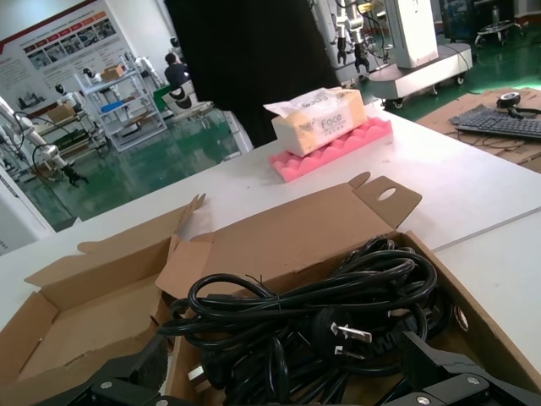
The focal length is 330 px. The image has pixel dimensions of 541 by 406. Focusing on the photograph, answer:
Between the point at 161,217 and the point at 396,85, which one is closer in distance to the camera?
the point at 161,217

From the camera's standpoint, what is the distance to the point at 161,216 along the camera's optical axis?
2.355 ft

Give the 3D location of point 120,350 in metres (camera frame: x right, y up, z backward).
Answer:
(-0.162, -0.156, -0.351)

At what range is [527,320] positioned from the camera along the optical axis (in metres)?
0.252

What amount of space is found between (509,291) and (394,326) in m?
0.112

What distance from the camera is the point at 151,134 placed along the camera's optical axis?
5857mm

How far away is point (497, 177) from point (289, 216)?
26.9 centimetres

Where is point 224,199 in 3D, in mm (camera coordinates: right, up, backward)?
(-96, 11, -672)

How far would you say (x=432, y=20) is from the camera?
2.217 metres

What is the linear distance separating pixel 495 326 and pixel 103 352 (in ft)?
1.177

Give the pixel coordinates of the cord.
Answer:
[287, 314]

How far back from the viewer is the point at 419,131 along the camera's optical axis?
58.3cm

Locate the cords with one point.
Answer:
[287, 383]

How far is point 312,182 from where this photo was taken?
1.915ft

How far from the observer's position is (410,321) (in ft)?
0.820

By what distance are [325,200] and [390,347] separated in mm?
269

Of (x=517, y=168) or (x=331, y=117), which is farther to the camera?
(x=331, y=117)

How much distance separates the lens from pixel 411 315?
0.252 meters

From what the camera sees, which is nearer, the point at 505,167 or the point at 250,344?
the point at 250,344
